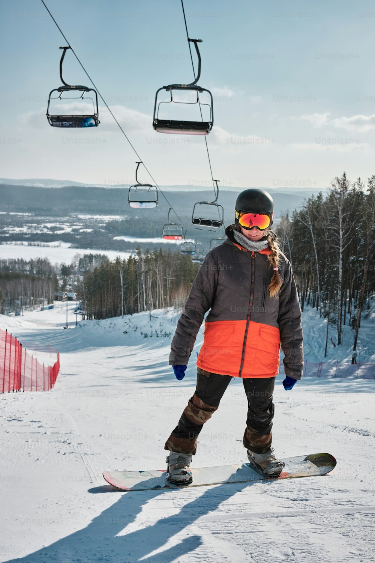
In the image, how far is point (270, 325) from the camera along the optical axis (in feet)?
8.12

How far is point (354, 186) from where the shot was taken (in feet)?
87.7

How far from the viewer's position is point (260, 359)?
2.45 meters

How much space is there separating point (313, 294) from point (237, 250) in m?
30.1

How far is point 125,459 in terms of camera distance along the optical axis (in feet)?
9.97

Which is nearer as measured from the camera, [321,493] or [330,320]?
[321,493]

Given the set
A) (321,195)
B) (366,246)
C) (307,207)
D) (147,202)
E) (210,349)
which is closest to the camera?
(210,349)

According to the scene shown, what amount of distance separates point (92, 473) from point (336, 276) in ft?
76.4

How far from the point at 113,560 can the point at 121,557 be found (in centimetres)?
4

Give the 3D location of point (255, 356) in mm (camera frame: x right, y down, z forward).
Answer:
(419, 463, 2438)

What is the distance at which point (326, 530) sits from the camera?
6.02ft

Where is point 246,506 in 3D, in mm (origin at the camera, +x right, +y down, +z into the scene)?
(321, 1215, 2123)

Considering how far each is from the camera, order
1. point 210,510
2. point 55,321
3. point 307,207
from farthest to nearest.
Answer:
point 55,321
point 307,207
point 210,510

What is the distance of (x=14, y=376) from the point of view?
9.74 m

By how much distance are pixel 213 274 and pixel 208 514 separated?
1320 mm

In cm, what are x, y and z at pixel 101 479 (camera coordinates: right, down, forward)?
(-56, 129, 256)

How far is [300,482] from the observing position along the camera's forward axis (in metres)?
2.44

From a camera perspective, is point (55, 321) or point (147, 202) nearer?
point (147, 202)

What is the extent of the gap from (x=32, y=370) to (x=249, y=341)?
1300cm

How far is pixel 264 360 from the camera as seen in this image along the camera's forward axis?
2457mm

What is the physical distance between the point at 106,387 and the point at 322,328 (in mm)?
16530

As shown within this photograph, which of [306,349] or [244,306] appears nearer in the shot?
[244,306]

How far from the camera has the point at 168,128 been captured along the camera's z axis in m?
4.61
